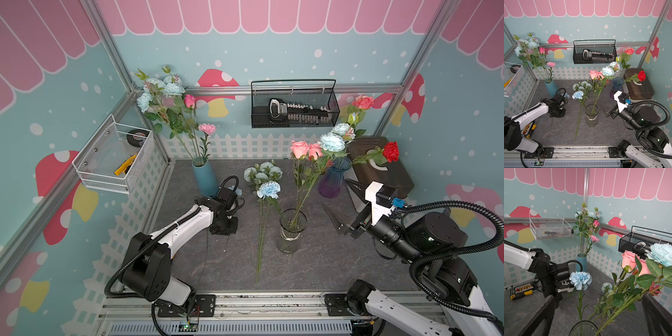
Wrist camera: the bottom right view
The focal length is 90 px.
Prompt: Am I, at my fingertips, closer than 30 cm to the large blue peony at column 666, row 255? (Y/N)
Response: Y

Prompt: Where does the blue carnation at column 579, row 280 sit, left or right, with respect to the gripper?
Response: The blue carnation at column 579, row 280? left.

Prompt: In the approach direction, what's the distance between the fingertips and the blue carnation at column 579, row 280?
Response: The blue carnation at column 579, row 280: 15.3 cm.

